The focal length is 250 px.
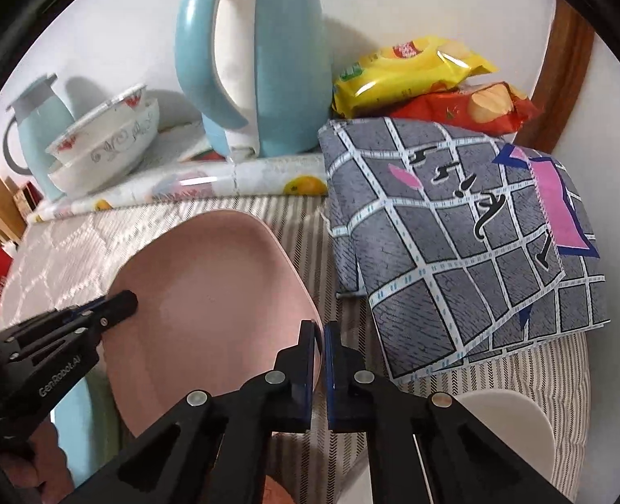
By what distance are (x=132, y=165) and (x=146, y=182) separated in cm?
8.8

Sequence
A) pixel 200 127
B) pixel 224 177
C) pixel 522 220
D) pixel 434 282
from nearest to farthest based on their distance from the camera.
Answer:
pixel 434 282, pixel 522 220, pixel 224 177, pixel 200 127

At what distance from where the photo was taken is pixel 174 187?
207 millimetres

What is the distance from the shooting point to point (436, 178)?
152 mm

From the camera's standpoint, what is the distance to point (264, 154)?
0.22 metres

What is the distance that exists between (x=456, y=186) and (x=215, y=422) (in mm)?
189

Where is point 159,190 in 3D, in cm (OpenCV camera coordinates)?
(-14.8, -6.2, 20.9)

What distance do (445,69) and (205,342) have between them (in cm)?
31.4

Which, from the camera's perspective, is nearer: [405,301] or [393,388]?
[393,388]

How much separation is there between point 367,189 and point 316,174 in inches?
2.82

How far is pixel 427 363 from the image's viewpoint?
3.63 inches

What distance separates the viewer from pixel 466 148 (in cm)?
14.7

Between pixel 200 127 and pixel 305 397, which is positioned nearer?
pixel 305 397

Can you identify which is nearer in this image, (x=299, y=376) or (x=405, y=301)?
(x=299, y=376)

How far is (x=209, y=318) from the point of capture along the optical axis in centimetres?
15.4

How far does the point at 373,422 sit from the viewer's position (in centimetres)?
5.7

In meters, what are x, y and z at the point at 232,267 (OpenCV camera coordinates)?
(-0.053, 0.010, 0.165)

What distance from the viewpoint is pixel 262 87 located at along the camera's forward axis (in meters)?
0.17

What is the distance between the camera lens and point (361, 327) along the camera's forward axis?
15.3cm

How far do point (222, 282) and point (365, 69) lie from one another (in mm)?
247

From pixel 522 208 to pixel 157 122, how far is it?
0.42m

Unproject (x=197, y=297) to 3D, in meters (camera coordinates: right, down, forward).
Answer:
(-0.079, 0.031, 0.160)

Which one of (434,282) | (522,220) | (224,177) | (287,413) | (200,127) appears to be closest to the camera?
(287,413)
